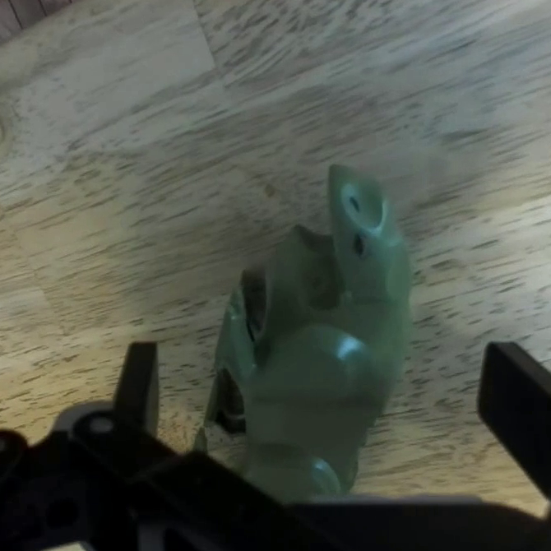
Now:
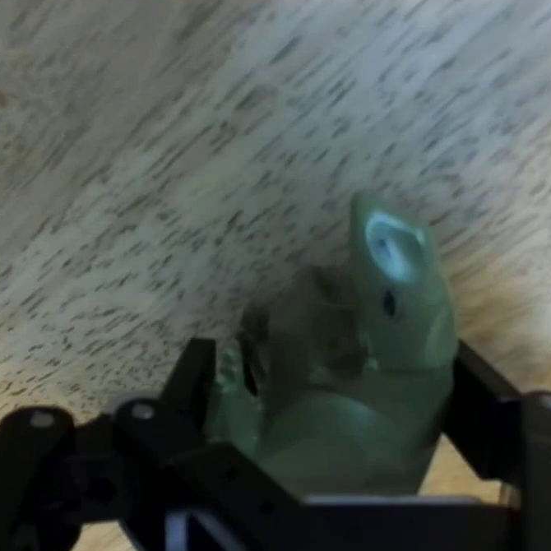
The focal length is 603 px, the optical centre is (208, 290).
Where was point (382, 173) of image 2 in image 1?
hidden
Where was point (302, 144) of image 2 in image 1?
[465, 308]
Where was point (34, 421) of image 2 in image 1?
on the gripper
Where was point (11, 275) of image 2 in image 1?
[203, 307]
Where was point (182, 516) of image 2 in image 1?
on the gripper
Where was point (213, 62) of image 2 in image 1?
[432, 231]
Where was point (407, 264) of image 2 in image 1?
moved
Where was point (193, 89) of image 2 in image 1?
[409, 242]
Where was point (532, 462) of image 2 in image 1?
on the gripper
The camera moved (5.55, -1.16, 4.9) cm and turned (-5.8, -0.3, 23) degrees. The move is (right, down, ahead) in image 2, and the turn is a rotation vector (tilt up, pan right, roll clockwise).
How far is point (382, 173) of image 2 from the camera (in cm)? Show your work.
In image 1: hidden, so can't triangulate
Estimated depth ≈ 15.4 cm
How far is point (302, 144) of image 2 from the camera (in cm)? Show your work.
In image 1: (465, 308)
Lens distortion: small
Corrected for the turn = (465, 308) rotated by (5.8, 0.3, -23) degrees = (446, 144)
Disparity in x = 446 − 302 = 144 px
Pixels from centre = 446 − 208 = 238 px
Depth = (focal length × move right − pixels from centre × move ahead) ÷ disparity = (603 × 5.55 − 238 × 4.9) ÷ 144 = (3346.65 − 1166.2) ÷ 144 = 2180.45 ÷ 144 = 15.1 cm
